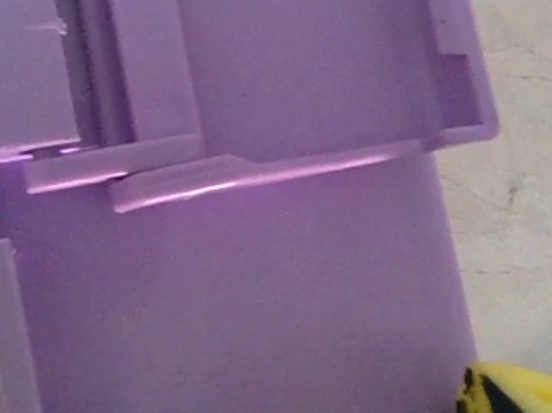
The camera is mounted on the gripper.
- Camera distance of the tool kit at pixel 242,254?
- 3.5 inches
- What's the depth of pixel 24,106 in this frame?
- 2.7 inches
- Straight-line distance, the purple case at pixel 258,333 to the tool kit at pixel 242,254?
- 0.4 inches
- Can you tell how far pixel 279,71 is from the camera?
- 3.5 inches
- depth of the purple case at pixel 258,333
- 3.5 inches
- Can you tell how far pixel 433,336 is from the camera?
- 3.9 inches
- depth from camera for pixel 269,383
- 3.5 inches
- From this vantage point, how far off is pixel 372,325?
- 3.7 inches
